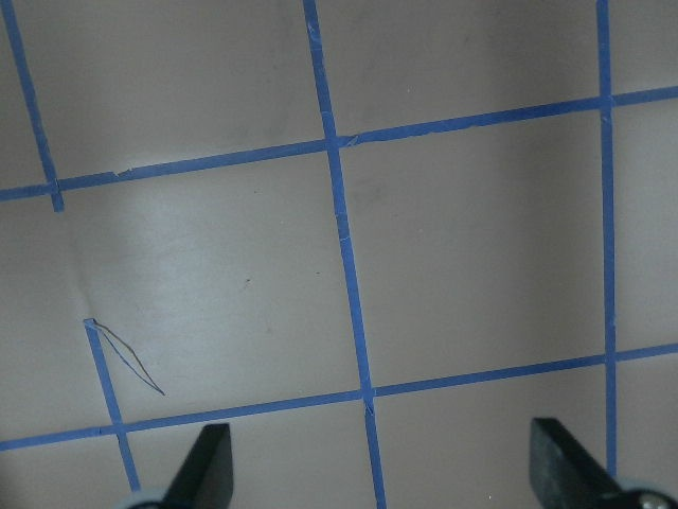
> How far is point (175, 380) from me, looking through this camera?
0.473 meters from the camera.
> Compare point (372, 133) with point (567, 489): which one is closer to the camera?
Closer: point (567, 489)
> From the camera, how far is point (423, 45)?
Somewhere near 0.410 meters.
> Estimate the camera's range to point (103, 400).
That's 0.476 meters.
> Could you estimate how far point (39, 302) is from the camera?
About 0.452 meters.
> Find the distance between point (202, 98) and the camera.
It's roughly 0.415 meters from the lens.
